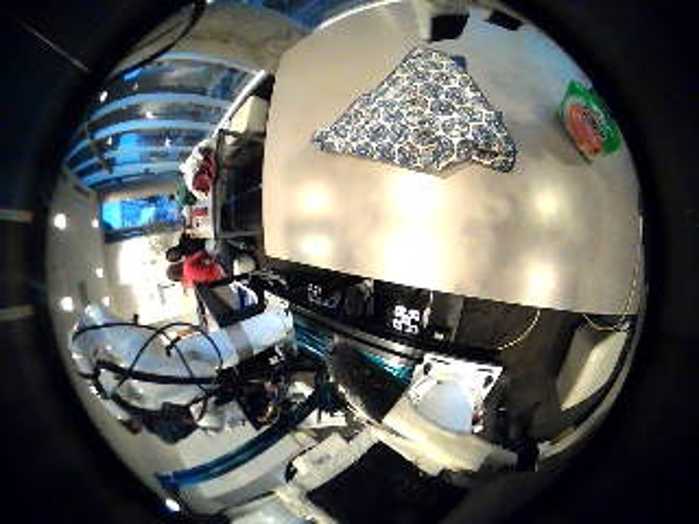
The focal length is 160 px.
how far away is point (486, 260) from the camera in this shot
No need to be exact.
8 inches
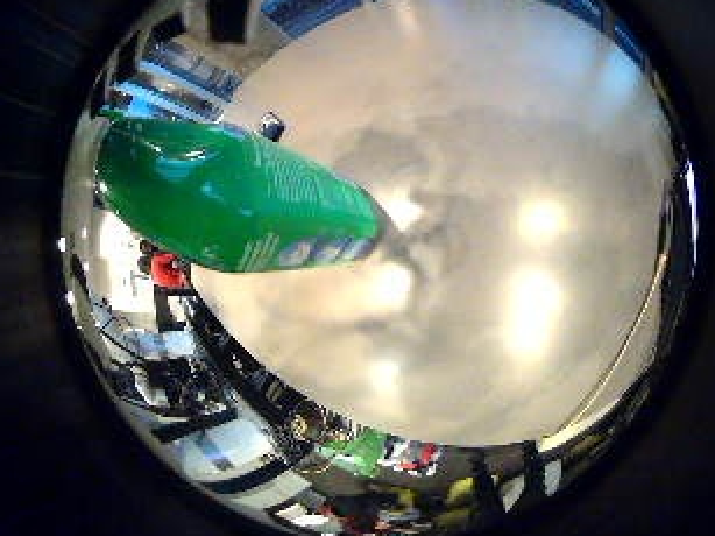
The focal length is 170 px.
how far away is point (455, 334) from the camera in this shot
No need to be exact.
6 inches
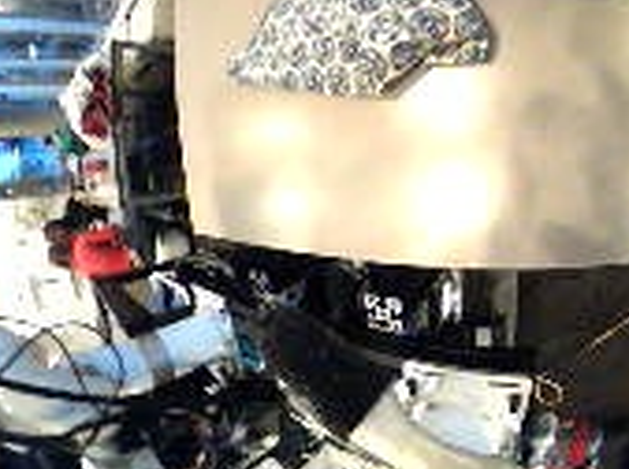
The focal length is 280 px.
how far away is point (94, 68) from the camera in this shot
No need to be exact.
48 inches
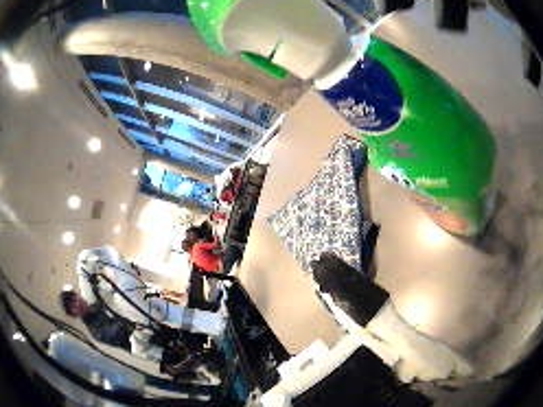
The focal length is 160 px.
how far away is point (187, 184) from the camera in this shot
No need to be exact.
222 inches
